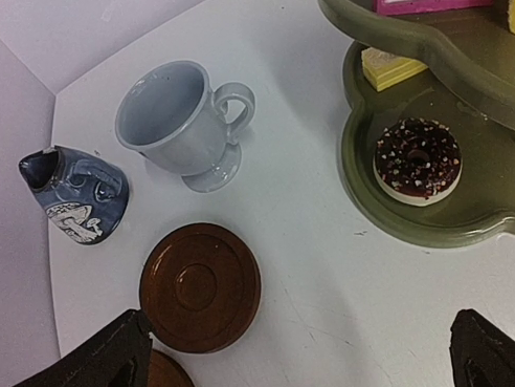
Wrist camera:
Q1. From the tips of the fingers, how far is it to the round brown coaster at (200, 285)?
A1. The distance separating the round brown coaster from the fingertips is 20.0 cm.

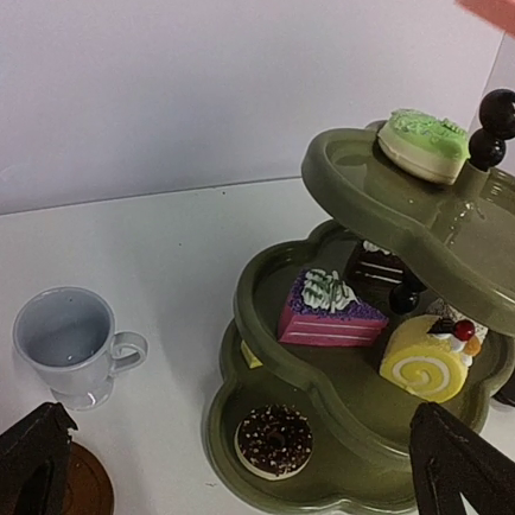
Q2. From the tips of the fingers, how far is it to the pink slice at (319, 311)?
A2. The distance separating the pink slice at (319, 311) from the fingertips is 16.6 cm.

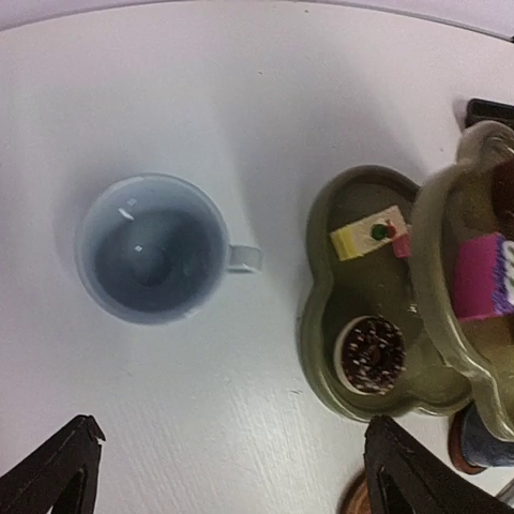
Q3. From the tips of the fingers, how far is it to the pale blue cup at (152, 250)?
A3. The distance separating the pale blue cup at (152, 250) from the fingertips is 19.2 cm.

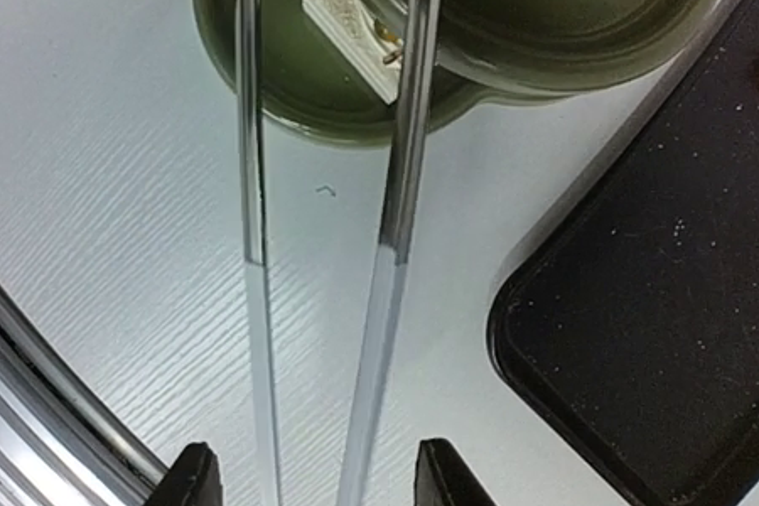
Q4. From the tips of the fingers, how far is it to the tray at (672, 326)?
A4. The distance separating the tray at (672, 326) from the fingertips is 28.4 cm.

